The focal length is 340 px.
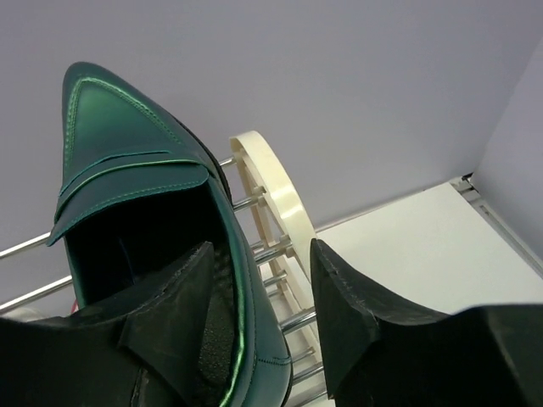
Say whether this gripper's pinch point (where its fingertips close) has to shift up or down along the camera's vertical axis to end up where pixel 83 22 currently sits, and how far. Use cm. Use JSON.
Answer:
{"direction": "up", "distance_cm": 18.6}

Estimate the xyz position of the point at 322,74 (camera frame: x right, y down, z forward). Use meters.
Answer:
(0.063, -0.166, 0.421)

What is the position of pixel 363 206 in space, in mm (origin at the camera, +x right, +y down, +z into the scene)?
(184, 1, 681)

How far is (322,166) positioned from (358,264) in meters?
0.202

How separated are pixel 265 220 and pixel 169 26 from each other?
0.225 m

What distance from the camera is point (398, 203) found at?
69.3 centimetres

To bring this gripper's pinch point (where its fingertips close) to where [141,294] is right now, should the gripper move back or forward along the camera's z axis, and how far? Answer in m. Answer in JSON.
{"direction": "back", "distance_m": 0.062}

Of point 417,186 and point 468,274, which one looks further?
point 417,186

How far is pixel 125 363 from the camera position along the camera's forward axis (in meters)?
0.063

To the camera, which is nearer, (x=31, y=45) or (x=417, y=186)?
(x=31, y=45)

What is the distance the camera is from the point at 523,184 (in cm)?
60.3

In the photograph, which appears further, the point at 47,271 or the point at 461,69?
the point at 47,271

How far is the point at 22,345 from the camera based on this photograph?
4.2 cm

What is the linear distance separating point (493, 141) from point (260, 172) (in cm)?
60.8

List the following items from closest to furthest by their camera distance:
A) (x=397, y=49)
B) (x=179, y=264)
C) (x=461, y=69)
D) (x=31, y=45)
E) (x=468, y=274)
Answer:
(x=179, y=264), (x=31, y=45), (x=397, y=49), (x=461, y=69), (x=468, y=274)

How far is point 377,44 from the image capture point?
1.357ft

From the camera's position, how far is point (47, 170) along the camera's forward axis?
0.398m

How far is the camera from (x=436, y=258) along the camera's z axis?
0.608 m

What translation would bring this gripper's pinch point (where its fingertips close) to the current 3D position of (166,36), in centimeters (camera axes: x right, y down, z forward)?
(-10.1, -18.9, 18.3)

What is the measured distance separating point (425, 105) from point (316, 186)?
0.704 ft

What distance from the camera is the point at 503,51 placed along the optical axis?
19.12 inches

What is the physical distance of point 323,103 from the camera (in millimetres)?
457

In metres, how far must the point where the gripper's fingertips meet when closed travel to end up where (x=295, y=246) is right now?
0.064

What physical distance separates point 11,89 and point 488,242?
0.734 metres

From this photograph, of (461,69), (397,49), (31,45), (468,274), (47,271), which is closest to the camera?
(31,45)

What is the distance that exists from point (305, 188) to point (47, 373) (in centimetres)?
54.6

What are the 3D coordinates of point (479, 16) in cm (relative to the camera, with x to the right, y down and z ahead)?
(26.7, -24.5, 42.9)
